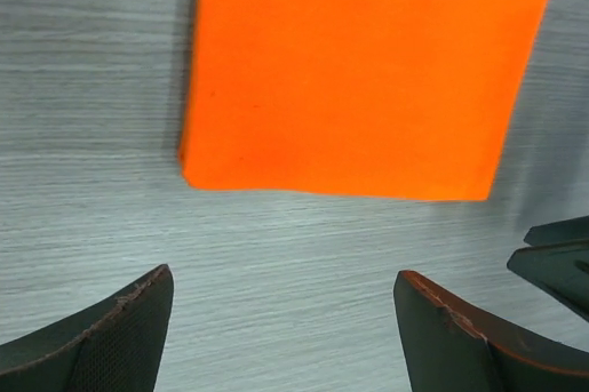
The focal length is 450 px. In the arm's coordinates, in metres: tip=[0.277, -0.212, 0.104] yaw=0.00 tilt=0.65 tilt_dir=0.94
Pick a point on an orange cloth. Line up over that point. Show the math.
Orange cloth: at (358, 71)
Going straight down, the gripper lands at: (214, 199)
Error right in the image ≈ 0.071 m
Error up in the image ≈ 0.061 m
Image right, in the arm's axes = (cos(yaw), sin(yaw)) = (cos(0.00), sin(0.00)) = (1.000, 0.000)
Image up, in the arm's axes = (-sin(yaw), cos(yaw)) = (0.000, 1.000)
Move = error right · image right + error up · image up = 0.071 · (1.000, 0.000) + 0.061 · (0.000, 1.000) = (0.071, 0.061) m
Target = tip + move = (0.277, -0.212) + (0.071, 0.061) = (0.348, -0.151) m
Length of the move = √(0.071² + 0.061²) = 0.094 m
Lined up before moving (within 0.02 m)? 0.094 ≥ 0.02, so no
